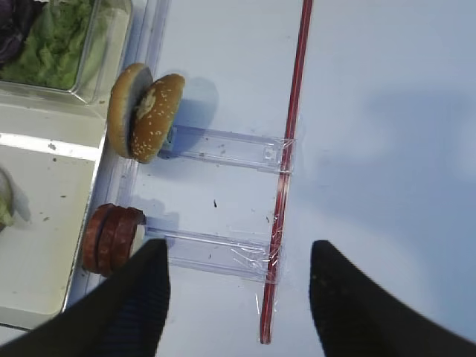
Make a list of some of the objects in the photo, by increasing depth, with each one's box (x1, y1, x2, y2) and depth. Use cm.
1. sesame burger bun: [107, 63, 153, 158]; 30.9 cm
2. sesame burger bun: [130, 74, 185, 164]; 31.4 cm
3. brown burger patty: [83, 204, 115, 273]; 32.1 cm
4. brown burger patty: [97, 207, 126, 277]; 32.2 cm
5. brown burger patty: [111, 208, 146, 271]; 32.7 cm
6. green lettuce: [0, 196, 14, 227]; 36.1 cm
7. clear plastic container: [89, 0, 295, 283]; 37.6 cm
8. clear plastic container: [0, 0, 132, 104]; 37.8 cm
9. purple lettuce: [0, 0, 44, 65]; 39.1 cm
10. white tray: [0, 0, 132, 329]; 39.8 cm

